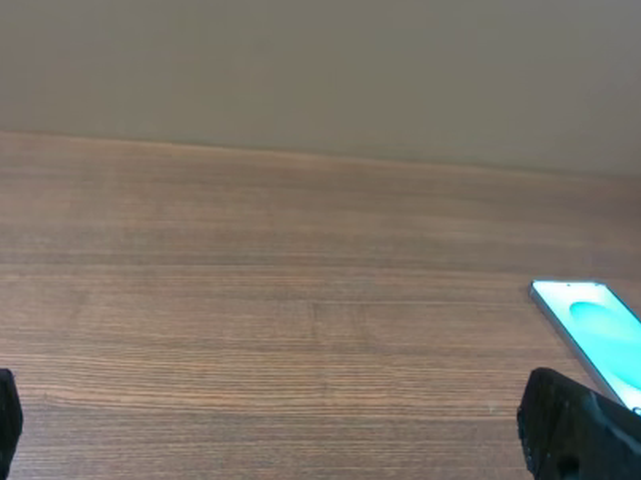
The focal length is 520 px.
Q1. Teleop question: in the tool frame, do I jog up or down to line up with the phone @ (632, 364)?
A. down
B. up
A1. A.

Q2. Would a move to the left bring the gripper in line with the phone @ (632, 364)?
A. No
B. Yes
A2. A.

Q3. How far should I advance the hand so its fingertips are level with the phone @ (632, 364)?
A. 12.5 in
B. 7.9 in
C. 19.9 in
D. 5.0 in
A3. B.

